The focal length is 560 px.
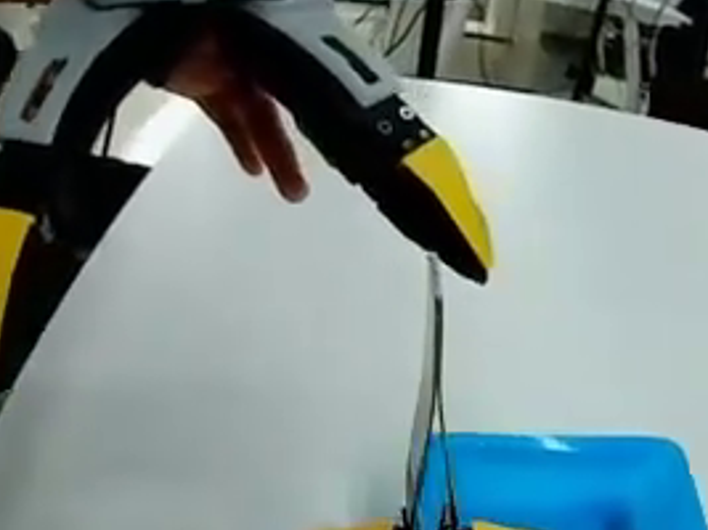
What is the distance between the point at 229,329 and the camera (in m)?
0.33

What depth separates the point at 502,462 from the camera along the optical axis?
0.22m

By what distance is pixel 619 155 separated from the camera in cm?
57.7

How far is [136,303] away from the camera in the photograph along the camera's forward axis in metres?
0.34

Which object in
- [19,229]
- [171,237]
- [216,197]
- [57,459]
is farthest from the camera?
[216,197]

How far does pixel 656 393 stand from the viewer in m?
0.30

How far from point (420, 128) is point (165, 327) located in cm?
21.6

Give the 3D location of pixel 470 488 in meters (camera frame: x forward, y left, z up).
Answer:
(0.230, -0.049, -0.100)

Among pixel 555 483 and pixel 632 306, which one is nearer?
pixel 555 483

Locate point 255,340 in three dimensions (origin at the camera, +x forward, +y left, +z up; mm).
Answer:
(327, 59, -44)

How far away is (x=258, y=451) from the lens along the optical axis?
0.27m

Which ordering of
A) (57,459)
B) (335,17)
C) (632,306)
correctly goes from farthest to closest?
(632,306), (57,459), (335,17)

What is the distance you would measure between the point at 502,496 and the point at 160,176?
382mm

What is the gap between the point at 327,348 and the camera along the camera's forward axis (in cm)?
32.5

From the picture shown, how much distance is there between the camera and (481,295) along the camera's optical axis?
371mm

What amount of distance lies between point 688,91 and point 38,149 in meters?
2.25

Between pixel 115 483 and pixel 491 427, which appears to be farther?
pixel 491 427

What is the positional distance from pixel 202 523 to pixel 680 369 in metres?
0.30

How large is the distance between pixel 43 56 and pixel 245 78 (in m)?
0.09

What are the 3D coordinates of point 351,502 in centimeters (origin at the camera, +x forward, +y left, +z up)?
(24.6, 0.4, -11.1)

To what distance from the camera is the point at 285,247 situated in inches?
15.73

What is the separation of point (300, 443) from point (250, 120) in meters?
0.16

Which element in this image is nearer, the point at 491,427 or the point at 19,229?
the point at 19,229
